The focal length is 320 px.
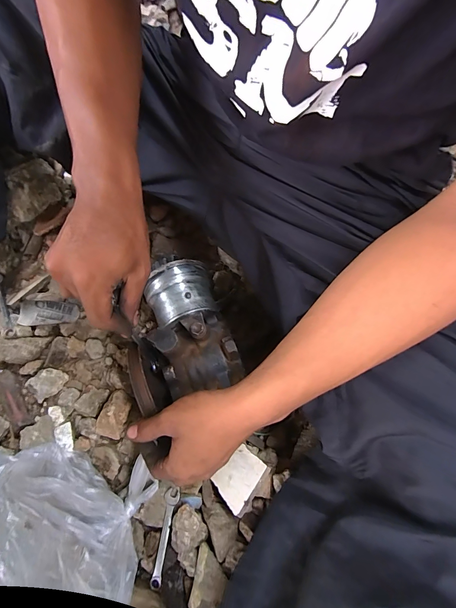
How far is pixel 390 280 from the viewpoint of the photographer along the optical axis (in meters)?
0.24

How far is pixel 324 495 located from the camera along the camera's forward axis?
12.89 inches

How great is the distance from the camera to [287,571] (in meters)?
0.29

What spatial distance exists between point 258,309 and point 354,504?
0.903 feet

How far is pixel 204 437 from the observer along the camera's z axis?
0.905ft

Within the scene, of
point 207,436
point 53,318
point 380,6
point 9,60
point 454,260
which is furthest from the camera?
point 53,318

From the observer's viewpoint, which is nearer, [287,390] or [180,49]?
[287,390]

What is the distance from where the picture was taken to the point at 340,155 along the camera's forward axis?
0.893ft

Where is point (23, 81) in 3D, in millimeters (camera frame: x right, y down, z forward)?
(-215, -233, 334)

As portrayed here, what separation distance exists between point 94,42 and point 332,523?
466 millimetres

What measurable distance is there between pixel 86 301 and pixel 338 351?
0.21 m

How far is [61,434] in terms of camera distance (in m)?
0.43

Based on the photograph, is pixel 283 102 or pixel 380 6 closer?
pixel 380 6

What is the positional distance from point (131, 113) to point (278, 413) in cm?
30.7

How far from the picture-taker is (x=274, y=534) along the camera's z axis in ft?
1.05

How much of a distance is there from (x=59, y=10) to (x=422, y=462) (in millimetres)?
468

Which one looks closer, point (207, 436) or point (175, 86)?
point (207, 436)

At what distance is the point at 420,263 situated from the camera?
229mm

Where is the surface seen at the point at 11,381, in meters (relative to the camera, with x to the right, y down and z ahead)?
(-0.310, 0.110, 0.454)

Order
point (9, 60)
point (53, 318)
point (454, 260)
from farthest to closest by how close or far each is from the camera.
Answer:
point (53, 318)
point (9, 60)
point (454, 260)

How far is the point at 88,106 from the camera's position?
27.0cm

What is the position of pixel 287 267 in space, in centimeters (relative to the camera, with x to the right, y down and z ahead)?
(6.1, -3.8, 33.0)

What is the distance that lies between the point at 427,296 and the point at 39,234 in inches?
23.64
